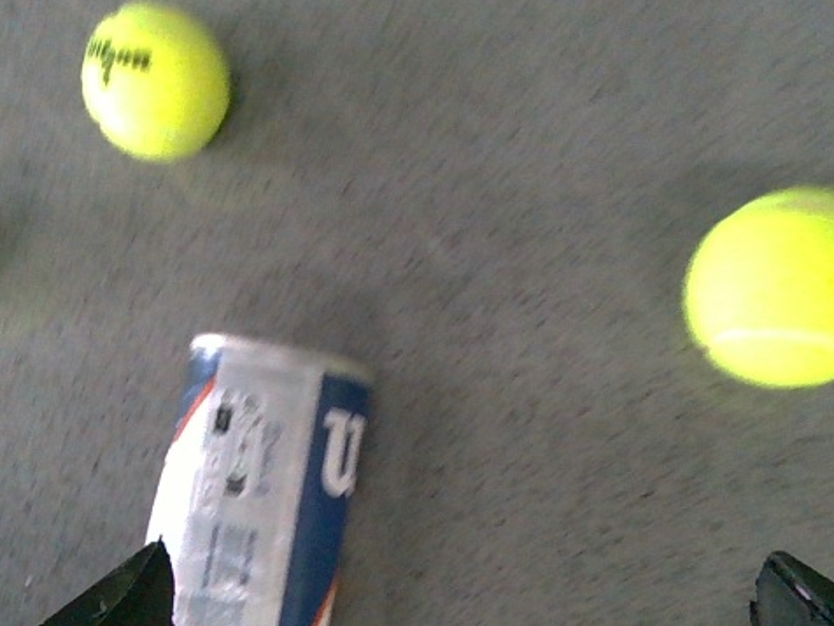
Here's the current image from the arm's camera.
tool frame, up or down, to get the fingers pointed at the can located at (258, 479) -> down
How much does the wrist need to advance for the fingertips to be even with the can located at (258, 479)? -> 0.123 meters
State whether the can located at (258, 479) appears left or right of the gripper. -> left
